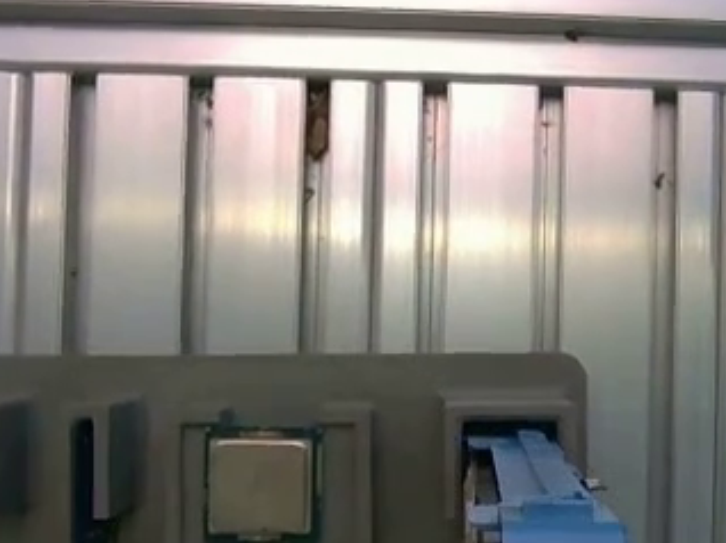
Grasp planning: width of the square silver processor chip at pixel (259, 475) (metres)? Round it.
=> ~0.03 m
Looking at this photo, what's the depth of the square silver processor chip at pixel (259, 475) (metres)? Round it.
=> ~0.28 m
